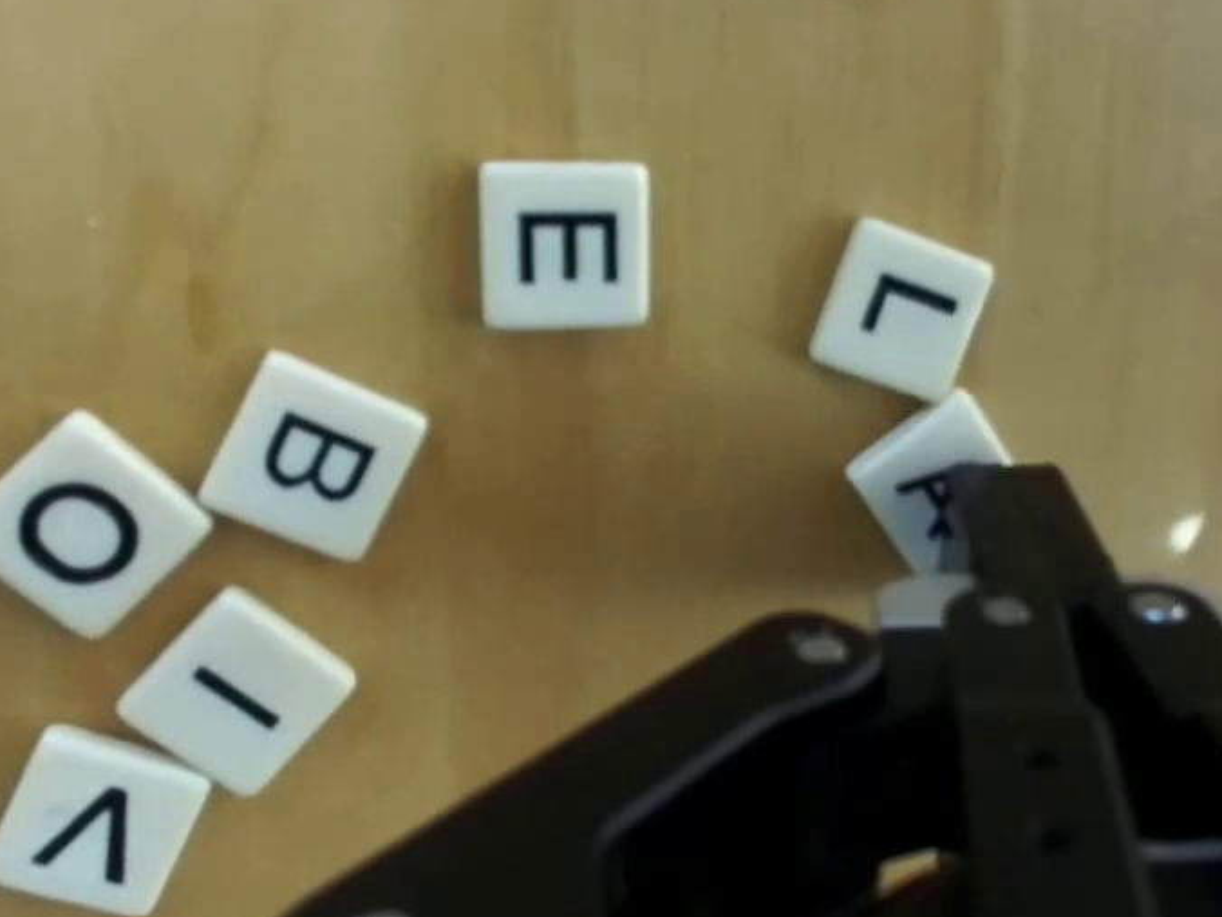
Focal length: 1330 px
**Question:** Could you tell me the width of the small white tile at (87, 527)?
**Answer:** That'd be about 1.9 centimetres.

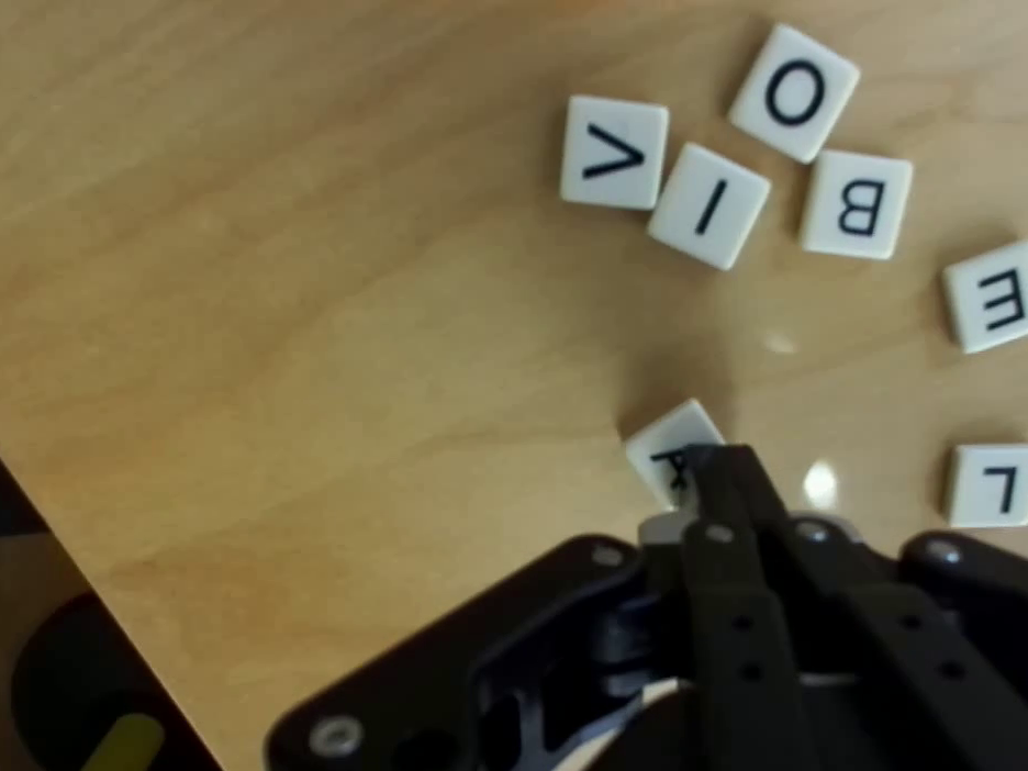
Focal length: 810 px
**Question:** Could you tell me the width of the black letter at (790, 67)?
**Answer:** That'd be about 1.1 centimetres.

